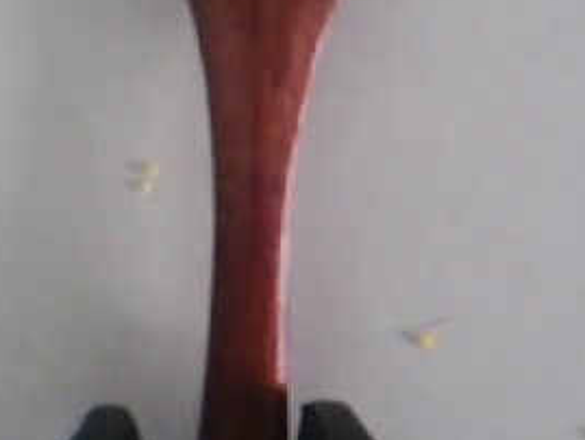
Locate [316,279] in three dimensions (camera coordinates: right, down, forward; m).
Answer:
(0.003, 0.007, 0.130)

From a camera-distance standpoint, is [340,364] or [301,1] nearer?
[301,1]

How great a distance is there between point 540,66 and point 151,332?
0.182 ft

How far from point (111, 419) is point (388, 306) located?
0.038 m

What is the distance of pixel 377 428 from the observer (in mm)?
135

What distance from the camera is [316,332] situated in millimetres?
131

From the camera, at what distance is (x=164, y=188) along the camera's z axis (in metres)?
0.126

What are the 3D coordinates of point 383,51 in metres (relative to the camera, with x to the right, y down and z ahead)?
(0.010, -0.019, 0.123)

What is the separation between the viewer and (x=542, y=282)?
0.426ft

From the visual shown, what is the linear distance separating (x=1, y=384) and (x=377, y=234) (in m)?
0.050

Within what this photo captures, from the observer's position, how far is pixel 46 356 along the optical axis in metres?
0.131

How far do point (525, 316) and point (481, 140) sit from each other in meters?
0.022

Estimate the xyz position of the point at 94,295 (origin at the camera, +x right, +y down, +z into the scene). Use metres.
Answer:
(-0.024, 0.009, 0.130)

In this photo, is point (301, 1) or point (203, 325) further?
point (203, 325)

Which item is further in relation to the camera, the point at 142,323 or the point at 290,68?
the point at 142,323

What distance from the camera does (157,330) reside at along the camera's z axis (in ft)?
0.429

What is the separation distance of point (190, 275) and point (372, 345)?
24 mm

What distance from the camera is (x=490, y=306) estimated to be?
13.1 centimetres

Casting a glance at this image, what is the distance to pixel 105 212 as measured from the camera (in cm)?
12.7

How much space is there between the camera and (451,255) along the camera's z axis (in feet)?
0.423

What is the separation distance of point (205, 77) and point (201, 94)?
11mm
